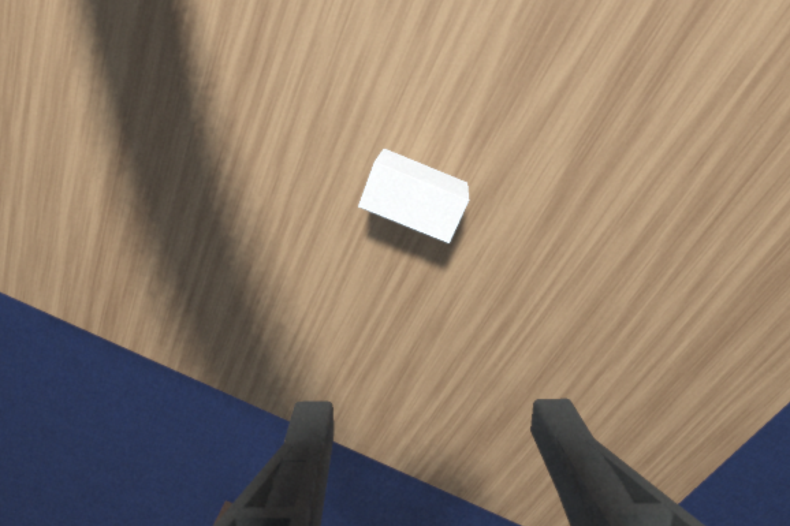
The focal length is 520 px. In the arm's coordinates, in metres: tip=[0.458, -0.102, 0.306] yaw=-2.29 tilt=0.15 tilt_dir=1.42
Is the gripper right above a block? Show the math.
Block: at (414, 196)
Going straight down, the gripper lands at: (448, 151)
Gap right in the picture ≈ -0.022 m
Gap up in the picture ≈ -0.022 m
Picture right, in the arm's axes = (cos(yaw), sin(yaw)) = (cos(-2.29), sin(-2.29)) = (-0.659, -0.752)
Picture up, in the arm's axes = (-sin(yaw), cos(yaw)) = (0.752, -0.659)
Move = gap right × picture right + gap up × picture up = -0.022 × (-0.659, -0.752) + (-0.022) × (0.752, -0.659) = (-0.002, 0.031) m
New position = tip + move = (0.458, -0.102) + (-0.002, 0.031) = (0.456, -0.071) m
Length of the move = √((-0.002)² + 0.031²) = 0.031 m
Lined up (within 0.02 m)? 0.031 ≥ 0.02, so no
